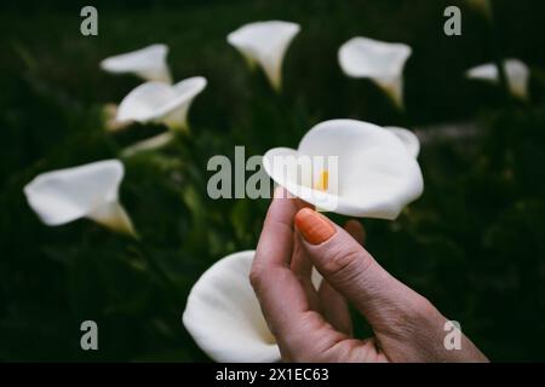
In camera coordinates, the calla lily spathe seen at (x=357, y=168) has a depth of 16.5 inches.
